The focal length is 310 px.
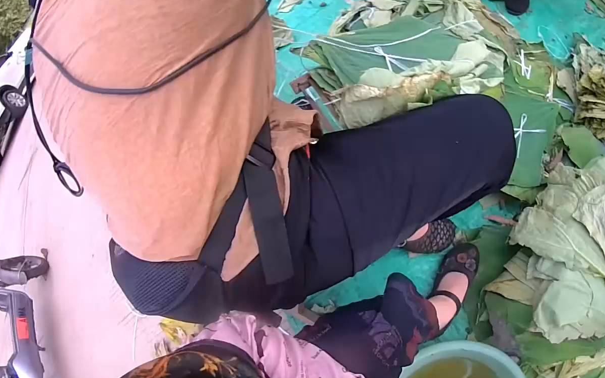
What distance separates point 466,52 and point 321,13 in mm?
853

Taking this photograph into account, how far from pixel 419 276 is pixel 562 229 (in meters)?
0.348

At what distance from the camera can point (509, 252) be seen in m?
0.517

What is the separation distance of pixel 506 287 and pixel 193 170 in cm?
58.2

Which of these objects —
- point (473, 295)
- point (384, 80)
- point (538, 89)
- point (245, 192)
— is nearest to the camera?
point (245, 192)

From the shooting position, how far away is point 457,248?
2.075ft

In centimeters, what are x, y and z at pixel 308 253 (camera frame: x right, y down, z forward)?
(0.6, 7.1, 33.5)

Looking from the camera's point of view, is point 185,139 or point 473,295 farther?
point 473,295

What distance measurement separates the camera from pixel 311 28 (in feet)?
3.717

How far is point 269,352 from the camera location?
251 mm

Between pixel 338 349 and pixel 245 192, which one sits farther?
pixel 245 192

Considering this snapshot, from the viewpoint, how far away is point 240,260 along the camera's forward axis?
0.298m

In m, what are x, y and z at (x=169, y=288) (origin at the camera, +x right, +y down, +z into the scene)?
(-0.150, 0.109, 0.310)

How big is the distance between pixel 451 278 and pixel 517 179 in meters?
0.282

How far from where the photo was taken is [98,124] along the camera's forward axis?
0.234 meters

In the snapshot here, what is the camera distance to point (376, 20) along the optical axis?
2.984ft

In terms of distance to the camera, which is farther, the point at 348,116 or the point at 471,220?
the point at 471,220

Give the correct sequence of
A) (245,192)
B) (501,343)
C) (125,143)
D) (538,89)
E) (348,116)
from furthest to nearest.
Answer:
1. (538,89)
2. (501,343)
3. (348,116)
4. (245,192)
5. (125,143)

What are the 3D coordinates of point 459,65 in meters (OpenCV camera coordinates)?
(0.242, -0.199, 0.412)

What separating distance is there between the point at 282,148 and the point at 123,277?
271 mm

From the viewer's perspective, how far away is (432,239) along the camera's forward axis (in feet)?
2.131

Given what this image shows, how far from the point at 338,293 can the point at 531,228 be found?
0.472 m

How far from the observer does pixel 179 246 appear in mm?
281
